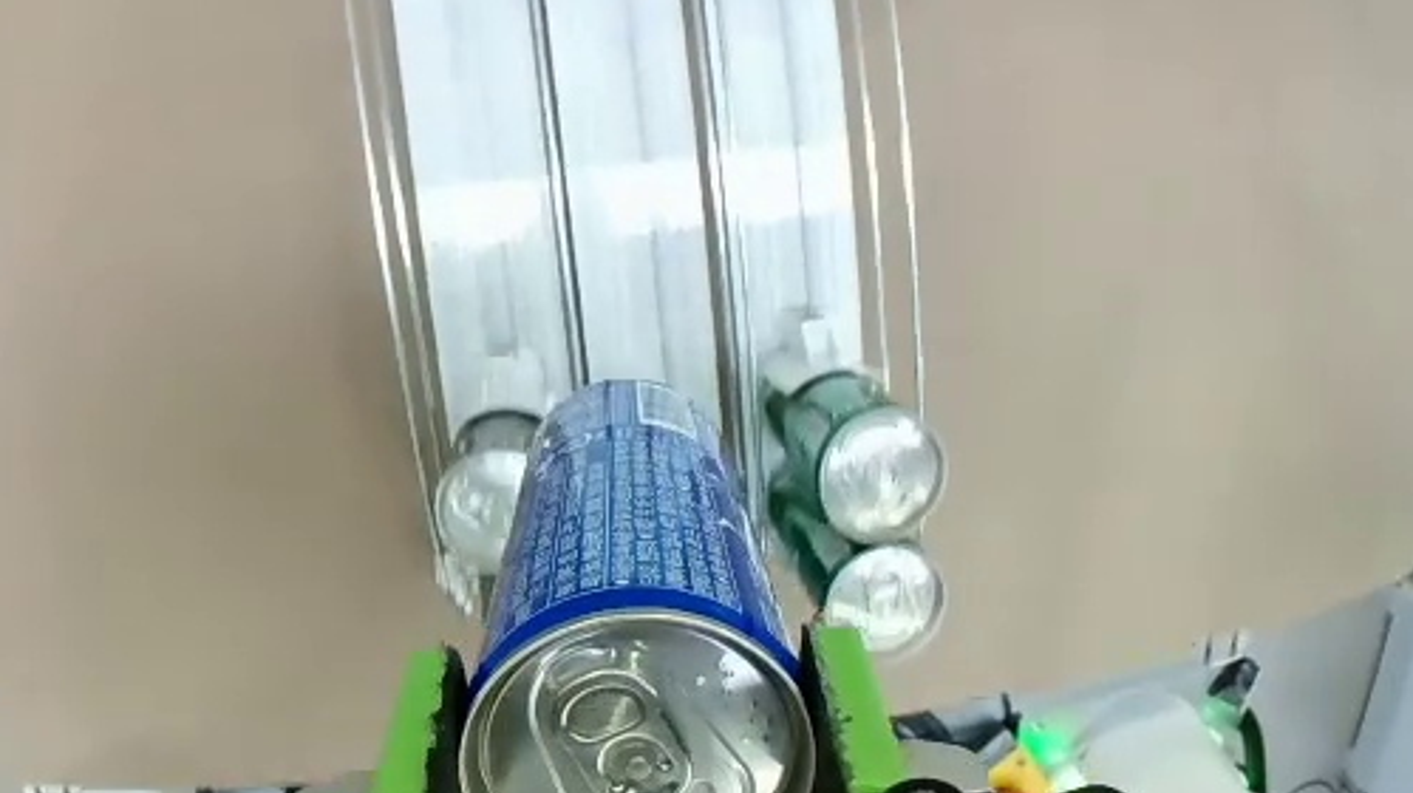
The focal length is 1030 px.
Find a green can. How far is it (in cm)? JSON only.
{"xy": [870, 460], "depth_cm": 38.0}
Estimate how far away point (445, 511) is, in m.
0.40
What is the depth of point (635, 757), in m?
0.13
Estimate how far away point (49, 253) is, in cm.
49.3
